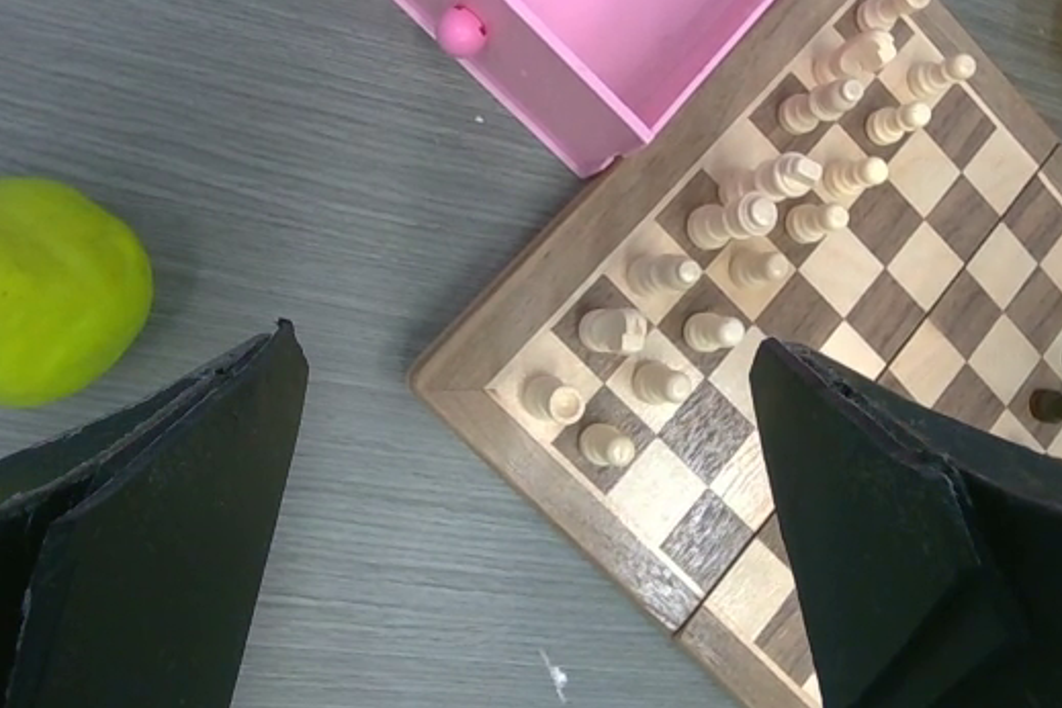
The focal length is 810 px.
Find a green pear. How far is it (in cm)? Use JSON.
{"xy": [17, 291], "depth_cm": 21.7}
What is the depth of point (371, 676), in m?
0.301
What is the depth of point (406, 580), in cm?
30.7
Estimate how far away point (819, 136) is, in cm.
34.2
